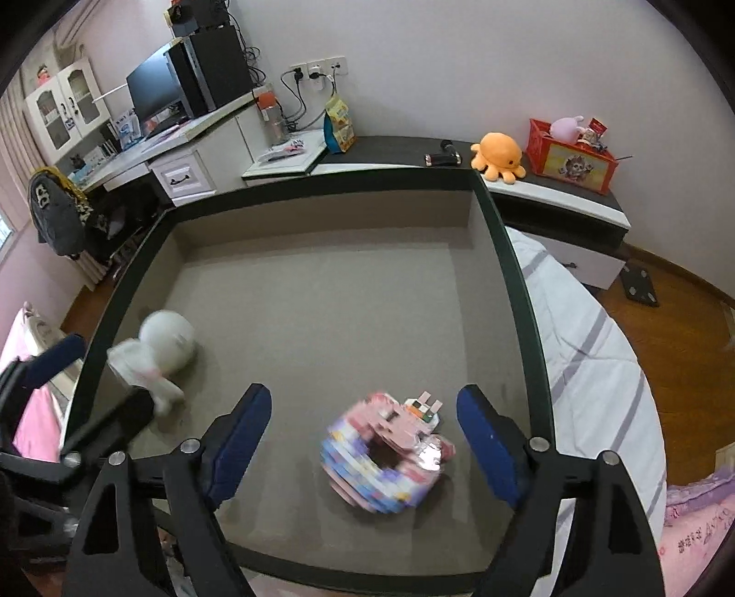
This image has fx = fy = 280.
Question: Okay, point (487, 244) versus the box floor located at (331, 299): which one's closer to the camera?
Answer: point (487, 244)

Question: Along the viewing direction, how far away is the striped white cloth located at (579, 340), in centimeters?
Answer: roughly 14.8 cm

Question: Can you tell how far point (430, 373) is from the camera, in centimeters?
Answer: roughly 15.6 cm

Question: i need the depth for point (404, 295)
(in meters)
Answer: roughly 0.187 m

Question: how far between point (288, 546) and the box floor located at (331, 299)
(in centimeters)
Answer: roughly 16.0 cm

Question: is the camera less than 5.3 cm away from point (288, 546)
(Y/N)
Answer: N

